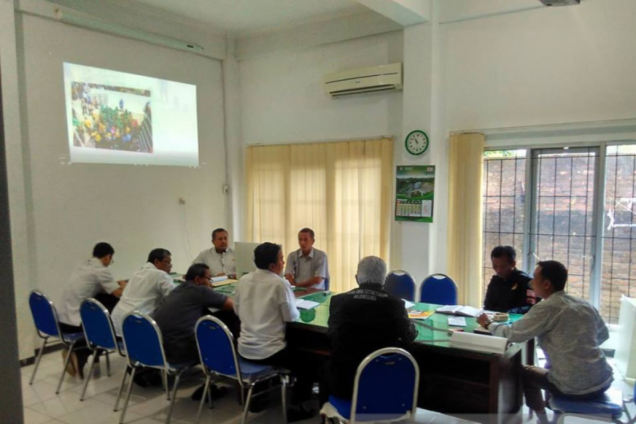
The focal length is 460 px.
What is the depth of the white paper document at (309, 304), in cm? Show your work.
Endpoints: (295, 300), (319, 305)
Physical size ≈ 18.7 cm
Size in pixels = √((319 − 295)² + (305 − 300)²) = 25 px
Depth = focal length × physical size / size in pixels = 460 × 18.7 / 25 = 344.1 cm
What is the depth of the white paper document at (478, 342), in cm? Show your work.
Endpoints: (449, 338), (507, 346)
Physical size ≈ 33.1 cm
Size in pixels = √((507 − 449)² + (346 − 338)²) = 59 px
Depth = focal length × physical size / size in pixels = 460 × 33.1 / 59 = 258.1 cm
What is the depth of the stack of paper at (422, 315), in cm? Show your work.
Endpoints: (408, 312), (434, 312)
Physical size ≈ 18.5 cm
Size in pixels = 434 − 408 = 26 px
Depth = focal length × physical size / size in pixels = 460 × 18.5 / 26 = 327.3 cm
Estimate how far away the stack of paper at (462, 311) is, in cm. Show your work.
Endpoints: (436, 309), (482, 312)
Physical size ≈ 33.7 cm
Size in pixels = √((482 − 436)² + (312 − 309)²) = 46 px
Depth = focal length × physical size / size in pixels = 460 × 33.7 / 46 = 337.0 cm
